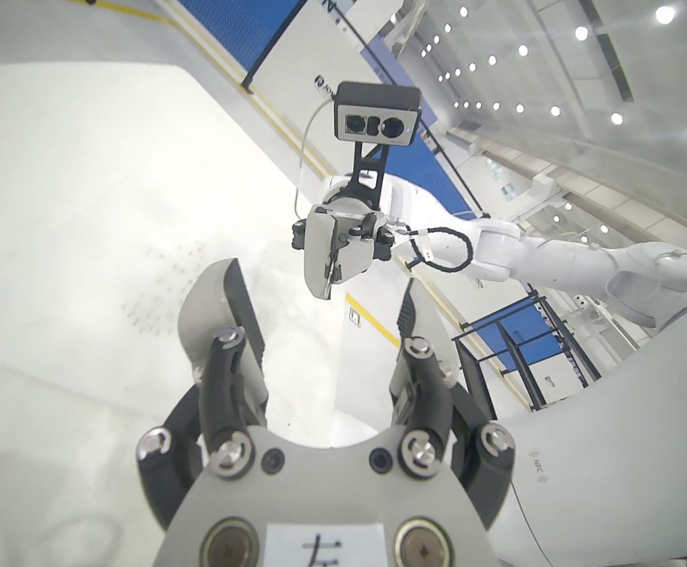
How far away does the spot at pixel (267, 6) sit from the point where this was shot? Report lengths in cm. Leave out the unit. 219
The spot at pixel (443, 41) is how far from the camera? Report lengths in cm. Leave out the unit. 523
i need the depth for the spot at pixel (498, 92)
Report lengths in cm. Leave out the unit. 534
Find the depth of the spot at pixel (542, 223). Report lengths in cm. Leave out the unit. 506
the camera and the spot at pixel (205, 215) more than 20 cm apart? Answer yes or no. yes
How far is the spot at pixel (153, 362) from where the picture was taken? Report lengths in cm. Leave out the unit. 23
